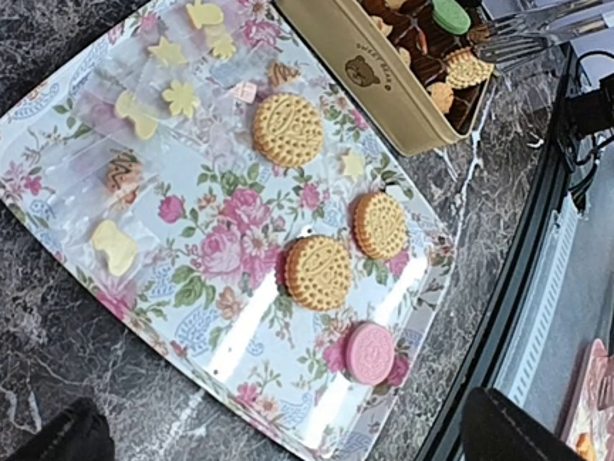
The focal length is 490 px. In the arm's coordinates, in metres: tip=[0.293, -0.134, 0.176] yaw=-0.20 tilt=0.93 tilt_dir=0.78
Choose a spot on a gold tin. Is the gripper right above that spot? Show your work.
Gold tin: at (364, 74)
Going straight down, the gripper lands at: (94, 359)
Offset right in the image ≈ 0.173 m
Offset up in the image ≈ 0.193 m
Image right, in the arm's axes = (cos(yaw), sin(yaw)) = (cos(-0.20), sin(-0.20)) = (0.980, -0.199)
Image up, in the arm's axes = (-sin(yaw), cos(yaw)) = (0.199, 0.980)
Move = offset right × image right + offset up × image up = 0.173 × (0.980, -0.199) + 0.193 × (0.199, 0.980) = (0.208, 0.155) m
Goal = tip + move = (0.293, -0.134) + (0.208, 0.155) = (0.501, 0.021) m
Length of the move = √(0.208² + 0.155²) = 0.259 m
Lined up (within 0.02 m)? 0.259 ≥ 0.02, so no
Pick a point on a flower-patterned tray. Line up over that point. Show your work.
Flower-patterned tray: at (36, 127)
Going straight down, the gripper lands at: (94, 359)
Offset right in the image ≈ -0.040 m
Offset up in the image ≈ 0.112 m
Image right, in the arm's axes = (cos(yaw), sin(yaw)) = (cos(-0.20), sin(-0.20)) = (0.980, -0.199)
Image up, in the arm's axes = (-sin(yaw), cos(yaw)) = (0.199, 0.980)
Move = offset right × image right + offset up × image up = -0.040 × (0.980, -0.199) + 0.112 × (0.199, 0.980) = (-0.017, 0.118) m
Goal = tip + move = (0.293, -0.134) + (-0.017, 0.118) = (0.276, -0.016) m
Length of the move = √((-0.017)² + 0.118²) = 0.119 m
Lined up to begin with (within 0.02 m)? 0.119 ≥ 0.02, so no
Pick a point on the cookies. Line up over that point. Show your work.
Cookies: at (287, 127)
Going straight down, the gripper lands at: (94, 359)
Offset right in the image ≈ 0.106 m
Offset up in the image ≈ 0.138 m
Image right, in the arm's axes = (cos(yaw), sin(yaw)) = (cos(-0.20), sin(-0.20)) = (0.980, -0.199)
Image up, in the arm's axes = (-sin(yaw), cos(yaw)) = (0.199, 0.980)
Move = offset right × image right + offset up × image up = 0.106 × (0.980, -0.199) + 0.138 × (0.199, 0.980) = (0.131, 0.114) m
Goal = tip + move = (0.293, -0.134) + (0.131, 0.114) = (0.424, -0.020) m
Length of the move = √(0.131² + 0.114²) = 0.174 m
Lined up to begin with (within 0.02 m)? 0.174 ≥ 0.02, so no
